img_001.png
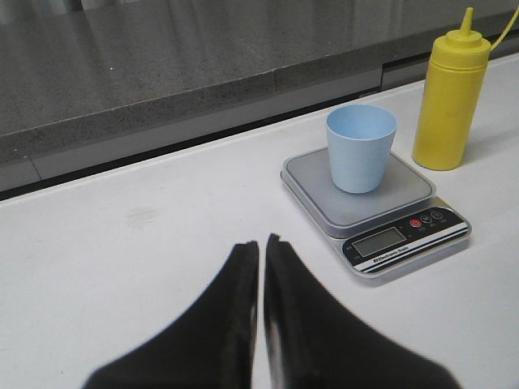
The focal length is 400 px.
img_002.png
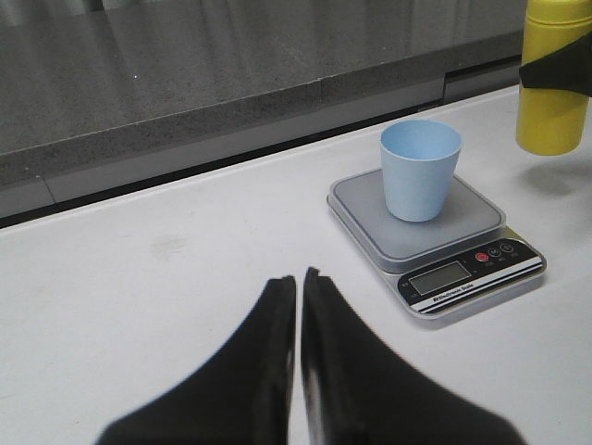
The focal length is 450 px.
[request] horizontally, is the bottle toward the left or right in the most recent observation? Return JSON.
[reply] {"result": "right"}
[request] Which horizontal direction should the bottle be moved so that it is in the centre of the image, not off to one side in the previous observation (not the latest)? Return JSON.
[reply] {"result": "left"}
